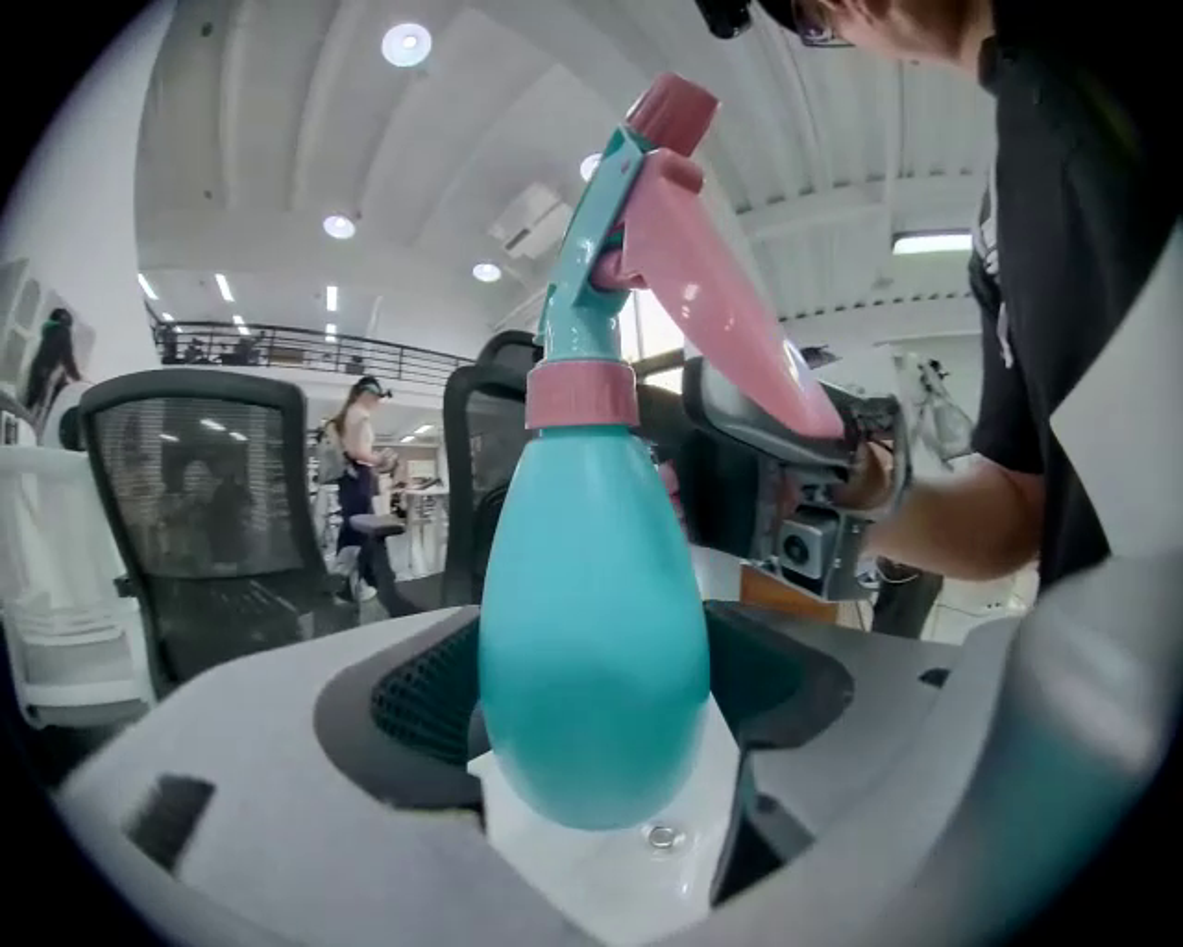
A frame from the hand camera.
- Work out whether the pink collar or the teal spray bottle is the more distant one.
[A] the pink collar
[B] the teal spray bottle
- A
- If you stretched a string from the pink collar seen at (581, 393) straight to the teal spray bottle seen at (592, 648), how long would it be?
[A] 82mm
[B] 53mm
[C] 35mm
[D] 125mm
- A
- how long is the pink collar
[A] 99mm
[B] 62mm
[C] 25mm
[D] 39mm
- D
